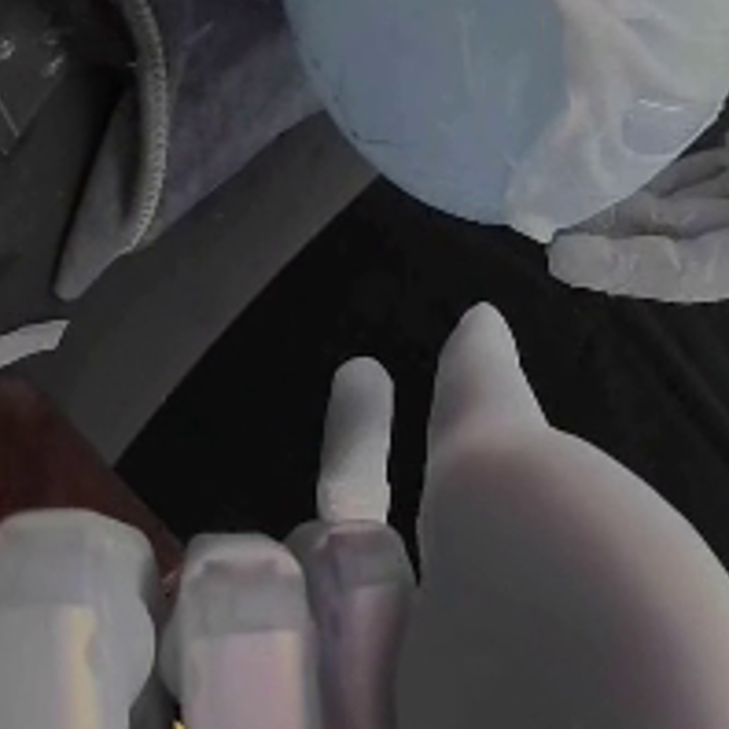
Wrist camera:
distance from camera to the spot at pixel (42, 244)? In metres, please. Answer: 0.177 m
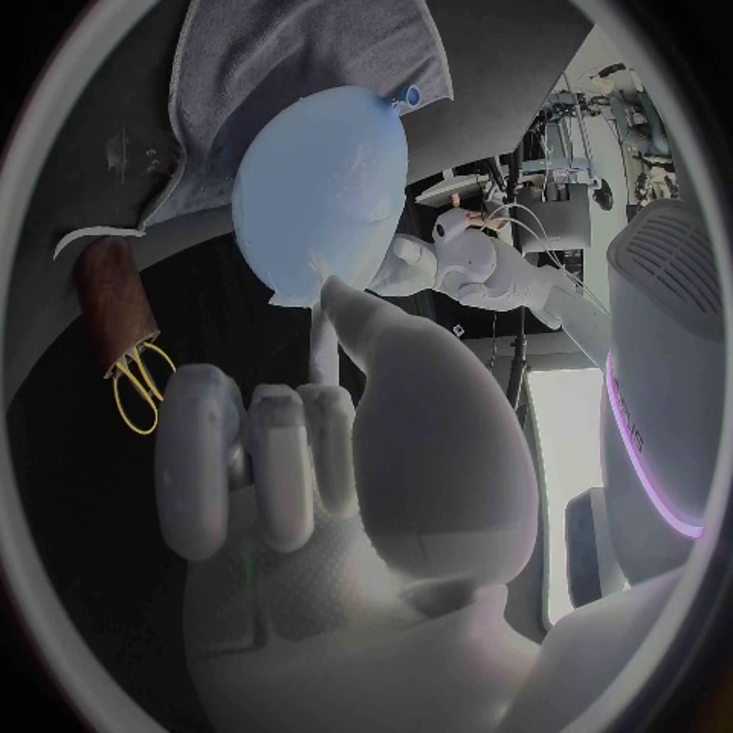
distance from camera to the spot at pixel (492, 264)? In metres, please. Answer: 0.270 m
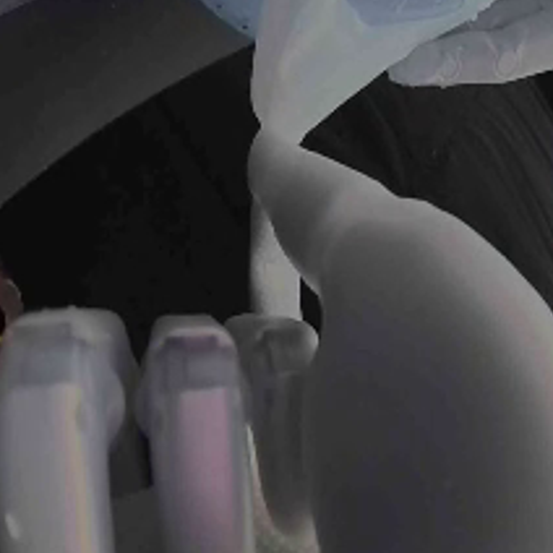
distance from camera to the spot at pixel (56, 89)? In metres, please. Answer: 0.208 m
